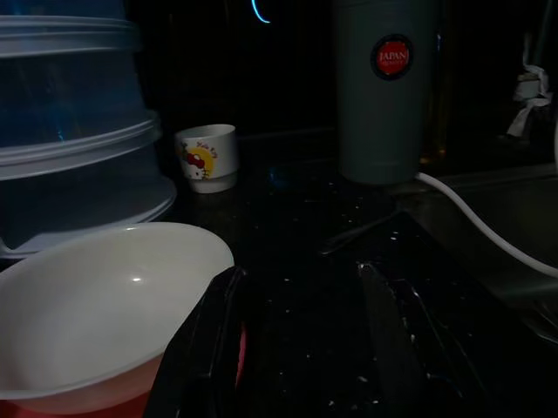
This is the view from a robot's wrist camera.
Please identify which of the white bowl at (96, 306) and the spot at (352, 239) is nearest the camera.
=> white bowl at (96, 306)
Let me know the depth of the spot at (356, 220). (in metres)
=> 0.391
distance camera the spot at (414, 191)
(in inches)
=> 19.9
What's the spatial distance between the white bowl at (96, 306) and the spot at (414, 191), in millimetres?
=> 417
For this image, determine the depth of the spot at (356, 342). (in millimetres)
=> 234
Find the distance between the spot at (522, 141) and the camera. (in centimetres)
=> 55.6
